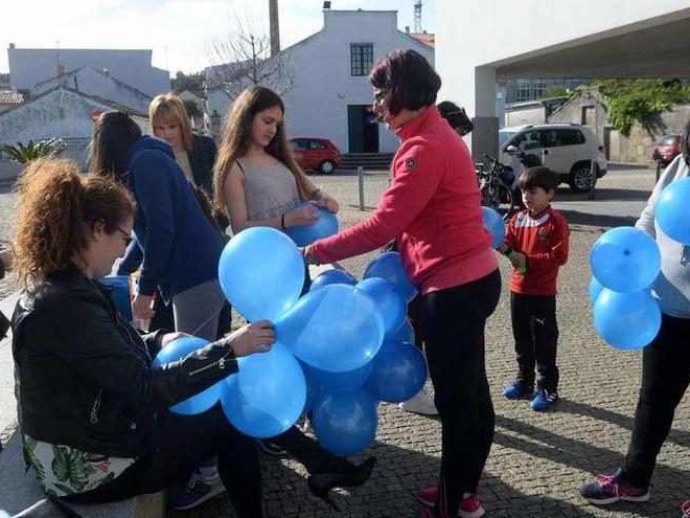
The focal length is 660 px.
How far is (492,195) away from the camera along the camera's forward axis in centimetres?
1244

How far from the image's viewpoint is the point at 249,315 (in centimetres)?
236

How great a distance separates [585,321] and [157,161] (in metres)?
4.35

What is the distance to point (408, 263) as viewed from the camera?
267 centimetres

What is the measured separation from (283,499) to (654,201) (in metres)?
2.12

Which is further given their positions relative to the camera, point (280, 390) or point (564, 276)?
point (564, 276)

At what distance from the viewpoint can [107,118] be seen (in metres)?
3.14

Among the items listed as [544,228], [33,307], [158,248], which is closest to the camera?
[33,307]

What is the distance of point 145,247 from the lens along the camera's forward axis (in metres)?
2.94

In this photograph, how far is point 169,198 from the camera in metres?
2.91

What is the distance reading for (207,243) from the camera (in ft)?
10.1

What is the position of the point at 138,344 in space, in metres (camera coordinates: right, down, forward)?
(-0.72, 0.30, 2.32)

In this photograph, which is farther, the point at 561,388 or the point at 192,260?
the point at 561,388

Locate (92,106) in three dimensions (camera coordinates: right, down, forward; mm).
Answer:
(-12758, -7725, 33734)

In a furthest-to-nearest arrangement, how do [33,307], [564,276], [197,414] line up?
[564,276] > [197,414] > [33,307]

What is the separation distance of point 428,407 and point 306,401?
1566 millimetres

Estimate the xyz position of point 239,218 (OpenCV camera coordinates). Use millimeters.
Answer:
(-516, -201, 3255)

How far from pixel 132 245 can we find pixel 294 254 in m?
1.45

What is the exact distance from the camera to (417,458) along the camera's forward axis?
3.43 metres

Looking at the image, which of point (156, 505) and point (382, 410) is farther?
point (382, 410)

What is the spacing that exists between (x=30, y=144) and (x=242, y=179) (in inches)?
711

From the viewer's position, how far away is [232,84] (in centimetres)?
3271

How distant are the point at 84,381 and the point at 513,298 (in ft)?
8.87
